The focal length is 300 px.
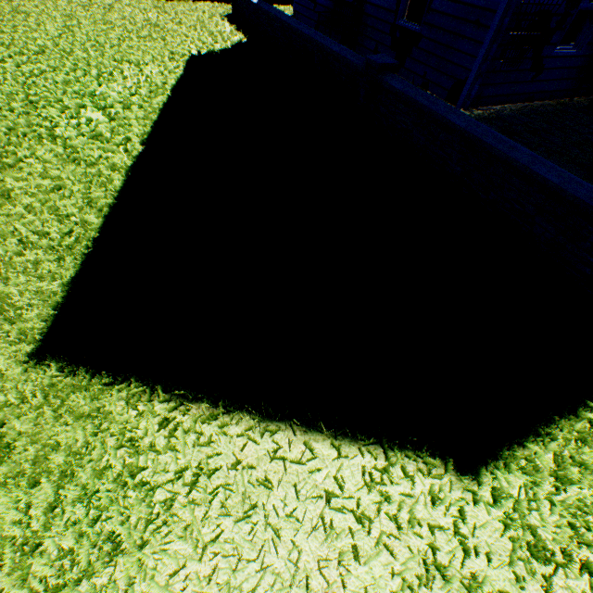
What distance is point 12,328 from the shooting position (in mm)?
2604

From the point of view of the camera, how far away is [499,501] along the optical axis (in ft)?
6.85

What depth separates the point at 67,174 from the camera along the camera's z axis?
163 inches

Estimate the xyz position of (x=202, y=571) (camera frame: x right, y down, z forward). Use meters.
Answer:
(-0.56, 1.64, 1.77)

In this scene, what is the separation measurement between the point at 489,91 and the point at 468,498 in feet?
27.6

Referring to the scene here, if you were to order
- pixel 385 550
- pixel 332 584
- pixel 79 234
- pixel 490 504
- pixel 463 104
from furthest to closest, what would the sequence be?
pixel 463 104
pixel 79 234
pixel 490 504
pixel 385 550
pixel 332 584

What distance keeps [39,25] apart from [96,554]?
45.0 feet

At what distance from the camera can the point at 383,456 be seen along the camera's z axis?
2229 mm

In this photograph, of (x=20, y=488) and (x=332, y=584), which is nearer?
(x=332, y=584)

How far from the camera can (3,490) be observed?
1.89 metres

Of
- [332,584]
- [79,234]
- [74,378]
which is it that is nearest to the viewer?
[332,584]

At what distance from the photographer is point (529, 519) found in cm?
204

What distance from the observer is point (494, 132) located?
3975 millimetres

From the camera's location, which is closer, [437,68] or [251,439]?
[251,439]

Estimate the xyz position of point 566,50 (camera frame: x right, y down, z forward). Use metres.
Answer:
(6.26, -5.70, 6.87)

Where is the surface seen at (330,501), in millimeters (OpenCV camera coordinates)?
(226, 1373, 1983)

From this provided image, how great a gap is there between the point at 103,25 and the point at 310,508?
45.7 ft

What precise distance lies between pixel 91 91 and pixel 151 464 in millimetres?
7475

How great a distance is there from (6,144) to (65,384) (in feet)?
14.8

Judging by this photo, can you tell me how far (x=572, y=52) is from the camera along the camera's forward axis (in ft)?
22.6

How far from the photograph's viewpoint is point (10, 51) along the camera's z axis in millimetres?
7277

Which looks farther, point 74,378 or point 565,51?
point 565,51

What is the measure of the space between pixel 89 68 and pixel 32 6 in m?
7.42
